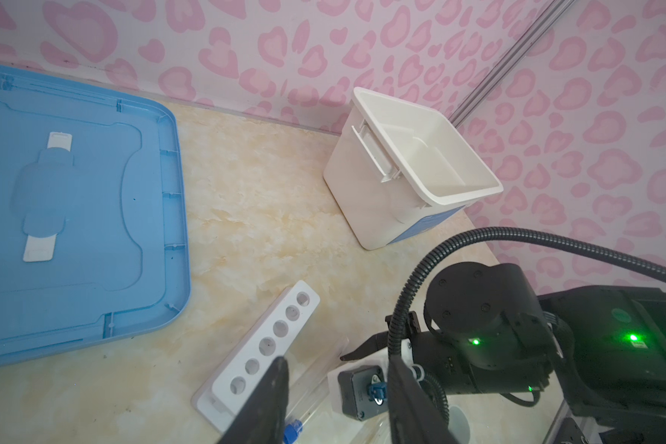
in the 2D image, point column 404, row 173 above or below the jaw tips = Above.
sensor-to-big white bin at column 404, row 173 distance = 354 mm.
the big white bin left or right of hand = Right.
